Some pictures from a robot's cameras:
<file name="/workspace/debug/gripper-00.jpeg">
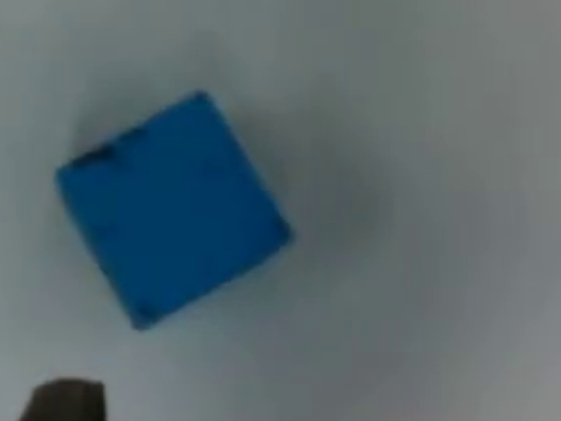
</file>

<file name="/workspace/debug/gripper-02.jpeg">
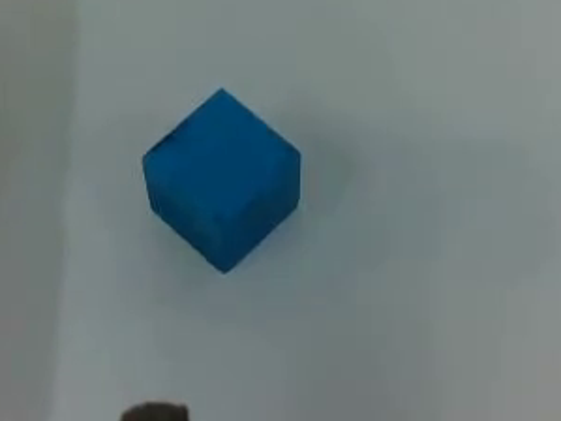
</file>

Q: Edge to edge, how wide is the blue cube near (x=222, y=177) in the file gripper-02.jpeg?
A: 66 millimetres.
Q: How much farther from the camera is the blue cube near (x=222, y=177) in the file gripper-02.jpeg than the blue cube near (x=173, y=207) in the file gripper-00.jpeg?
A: 140 millimetres.
